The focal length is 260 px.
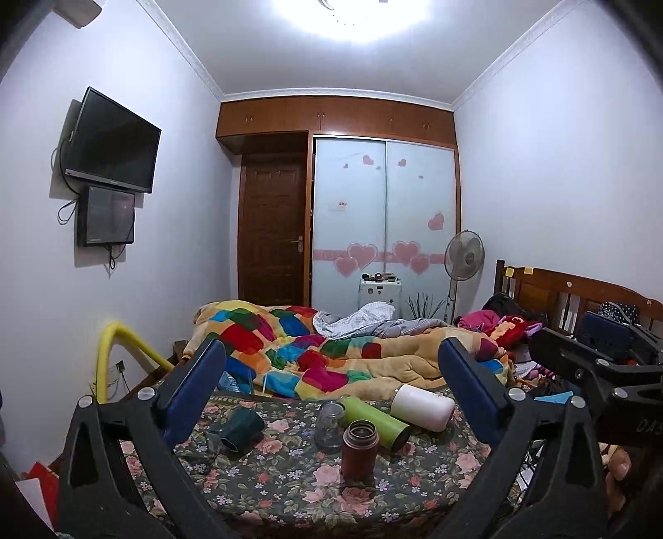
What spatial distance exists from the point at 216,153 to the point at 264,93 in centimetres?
84.7

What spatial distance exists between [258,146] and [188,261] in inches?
62.58

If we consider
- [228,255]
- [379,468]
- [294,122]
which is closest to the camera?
[379,468]

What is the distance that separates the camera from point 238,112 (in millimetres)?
2280

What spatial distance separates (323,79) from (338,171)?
100.1 centimetres

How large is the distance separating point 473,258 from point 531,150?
104.5 centimetres

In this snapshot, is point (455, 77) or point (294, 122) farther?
point (294, 122)

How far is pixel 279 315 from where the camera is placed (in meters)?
1.357

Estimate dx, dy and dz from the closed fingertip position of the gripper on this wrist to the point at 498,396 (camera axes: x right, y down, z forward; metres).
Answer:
(0.058, 0.010, -0.064)

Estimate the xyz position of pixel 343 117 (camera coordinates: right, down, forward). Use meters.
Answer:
(0.116, -1.540, 2.306)

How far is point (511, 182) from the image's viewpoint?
1505mm

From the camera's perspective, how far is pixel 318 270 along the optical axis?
251.0 cm

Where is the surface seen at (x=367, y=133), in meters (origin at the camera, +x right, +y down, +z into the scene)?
(0.360, -1.360, 2.328)

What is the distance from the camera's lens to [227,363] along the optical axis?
841 millimetres

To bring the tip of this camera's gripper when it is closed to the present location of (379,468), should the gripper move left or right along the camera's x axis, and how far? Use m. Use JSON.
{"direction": "right", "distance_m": 0.091}

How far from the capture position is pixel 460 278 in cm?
198.6

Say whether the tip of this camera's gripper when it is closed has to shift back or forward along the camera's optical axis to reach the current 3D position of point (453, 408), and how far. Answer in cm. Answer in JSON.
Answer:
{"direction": "forward", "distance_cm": 31.4}

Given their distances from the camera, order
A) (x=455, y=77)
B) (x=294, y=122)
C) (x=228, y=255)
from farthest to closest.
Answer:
(x=228, y=255) > (x=294, y=122) > (x=455, y=77)

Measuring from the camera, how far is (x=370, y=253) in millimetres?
2487

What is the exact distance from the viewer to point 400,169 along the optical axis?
2.394 metres

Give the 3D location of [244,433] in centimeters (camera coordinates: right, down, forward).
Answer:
(-17.5, 33.4, 41.0)

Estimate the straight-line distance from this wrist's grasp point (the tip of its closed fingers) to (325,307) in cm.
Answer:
243.5

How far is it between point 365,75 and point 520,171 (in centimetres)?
165.8

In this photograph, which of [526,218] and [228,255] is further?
[228,255]

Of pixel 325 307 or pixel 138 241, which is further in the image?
pixel 325 307

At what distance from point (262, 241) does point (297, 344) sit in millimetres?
2186

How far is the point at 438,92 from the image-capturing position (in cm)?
205.7
